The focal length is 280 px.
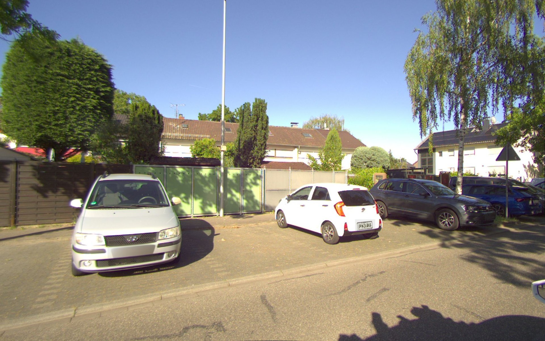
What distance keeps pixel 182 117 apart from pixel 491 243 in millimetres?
32487

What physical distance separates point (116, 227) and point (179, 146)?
84.5 feet

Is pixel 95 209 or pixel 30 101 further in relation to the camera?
pixel 30 101

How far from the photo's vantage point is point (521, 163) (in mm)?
35115

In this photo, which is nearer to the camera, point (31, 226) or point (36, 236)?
point (36, 236)

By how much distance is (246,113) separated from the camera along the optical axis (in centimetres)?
1327

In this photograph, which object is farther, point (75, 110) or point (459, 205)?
point (75, 110)

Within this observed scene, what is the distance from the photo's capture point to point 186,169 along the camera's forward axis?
11.7m

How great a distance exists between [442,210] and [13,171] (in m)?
13.3

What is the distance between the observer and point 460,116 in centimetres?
1230

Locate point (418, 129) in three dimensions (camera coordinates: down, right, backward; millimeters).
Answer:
(-1998, 6960, -13495)

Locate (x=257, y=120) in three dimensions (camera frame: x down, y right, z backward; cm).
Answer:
(-231, -81, -1305)

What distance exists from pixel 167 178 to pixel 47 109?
25.6 feet

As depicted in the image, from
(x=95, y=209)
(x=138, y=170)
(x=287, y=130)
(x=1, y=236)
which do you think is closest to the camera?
(x=95, y=209)

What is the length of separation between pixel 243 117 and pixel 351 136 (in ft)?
96.4

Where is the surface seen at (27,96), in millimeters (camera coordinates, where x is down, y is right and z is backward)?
(-3290, -11078, -12539)

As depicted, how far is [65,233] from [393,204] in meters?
11.1

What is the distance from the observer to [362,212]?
280 inches

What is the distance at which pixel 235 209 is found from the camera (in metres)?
11.4

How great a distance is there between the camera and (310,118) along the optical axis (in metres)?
46.7

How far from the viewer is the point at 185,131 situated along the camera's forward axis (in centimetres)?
3046

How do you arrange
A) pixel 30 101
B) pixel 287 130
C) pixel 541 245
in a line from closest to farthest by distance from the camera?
pixel 541 245 → pixel 30 101 → pixel 287 130

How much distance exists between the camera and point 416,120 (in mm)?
13465
